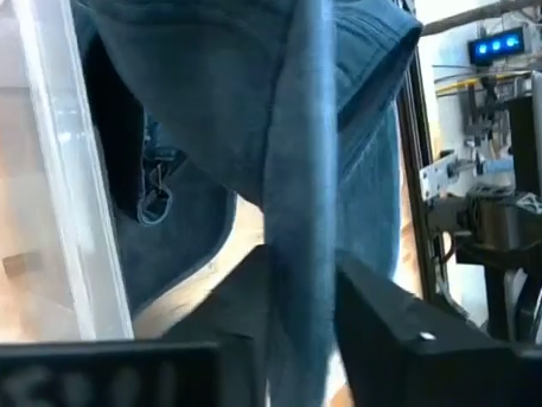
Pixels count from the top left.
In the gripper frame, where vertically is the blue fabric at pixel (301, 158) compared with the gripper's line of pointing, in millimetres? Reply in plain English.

Jog 33 mm up.

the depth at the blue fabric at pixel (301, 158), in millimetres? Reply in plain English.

92 mm.

